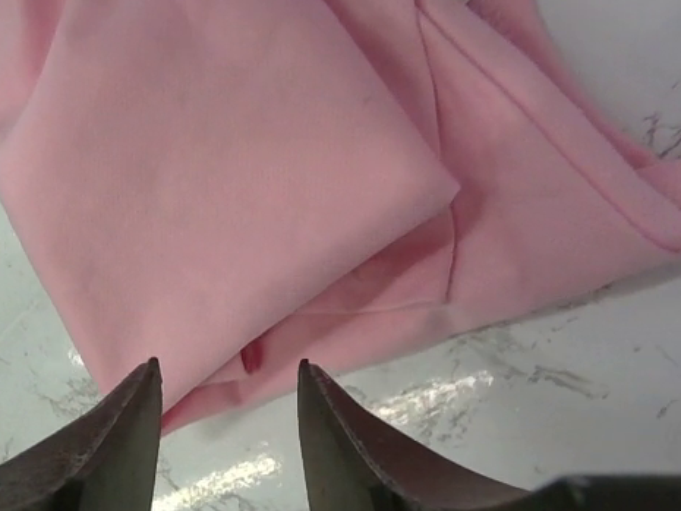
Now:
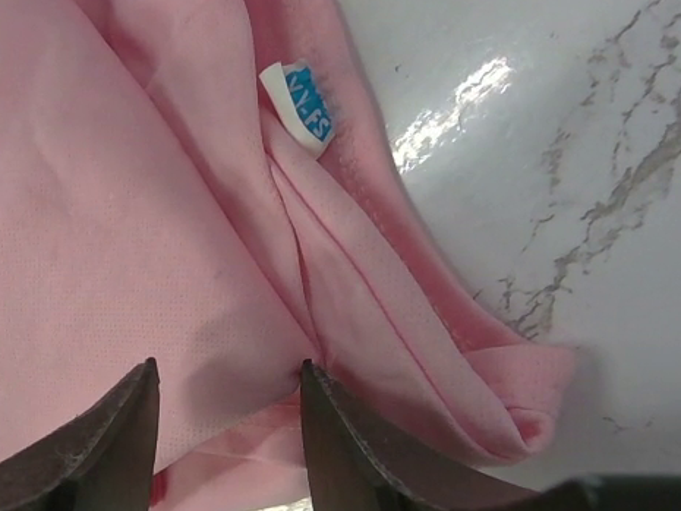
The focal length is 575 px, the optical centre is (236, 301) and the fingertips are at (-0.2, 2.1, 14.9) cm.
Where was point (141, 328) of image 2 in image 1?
[276, 168]
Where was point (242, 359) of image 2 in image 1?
[380, 200]
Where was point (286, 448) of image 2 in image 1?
[417, 290]
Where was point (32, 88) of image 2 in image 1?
out of view
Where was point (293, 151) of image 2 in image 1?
out of view
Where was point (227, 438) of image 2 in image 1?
[339, 296]
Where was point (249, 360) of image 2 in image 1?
[386, 203]
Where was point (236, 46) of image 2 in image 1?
out of view
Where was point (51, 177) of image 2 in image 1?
[182, 20]
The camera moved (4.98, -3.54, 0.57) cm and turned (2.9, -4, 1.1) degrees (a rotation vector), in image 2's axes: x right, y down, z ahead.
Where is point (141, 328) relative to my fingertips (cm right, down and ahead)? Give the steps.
Match in image 1: (276, 168)
Lens distortion: small
Corrected for the turn = (276, 168) rotated by (-2.9, 4, -1.1) degrees = (314, 196)
Disparity in x = 314 - 141 = 173 px
Pixels from centre = 314 - 236 = 78 px
Depth = (focal length * move right - pixels from centre * move ahead) / disparity = (575 * 4.98 - 78 * 0.57) / 173 = (2863.5 - 44.46) / 173 = 2819.04 / 173 = 16.3 cm
Right of the camera = (x - centre x) * depth / focal length = (141 - 236) * 16.3 / 575 = -2.7 cm
Down from the camera = (y - centre y) * depth / focal length = (328 - 301) * 16.3 / 575 = 0.8 cm
From the fingertips = (right, down, depth) - fingertips = (-2.7, 0.8, 16.3) - (-0.2, 2.1, 14.9) = (-2.5, -1.3, 1.4) cm
Between the fingers? no
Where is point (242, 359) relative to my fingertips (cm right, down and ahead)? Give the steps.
Match in image 1: (380, 200)
Lens distortion: small
Corrected for the turn = (380, 200) rotated by (-2.9, 4, -1.1) degrees = (420, 225)
Disparity in x = 420 - 242 = 178 px
Pixels from centre = 420 - 236 = 184 px
Depth = (focal length * move right - pixels from centre * move ahead) / disparity = (575 * 4.98 - 184 * 0.57) / 178 = (2863.5 - 104.88) / 178 = 2758.62 / 178 = 15.5 cm
Right of the camera = (x - centre x) * depth / focal length = (242 - 236) * 15.5 / 575 = 0.2 cm
Down from the camera = (y - centre y) * depth / focal length = (359 - 301) * 15.5 / 575 = 1.6 cm
From the fingertips = (right, down, depth) - fingertips = (0.2, 1.6, 15.5) - (-0.2, 2.1, 14.9) = (0.4, -0.5, 0.6) cm
Between the fingers? maybe
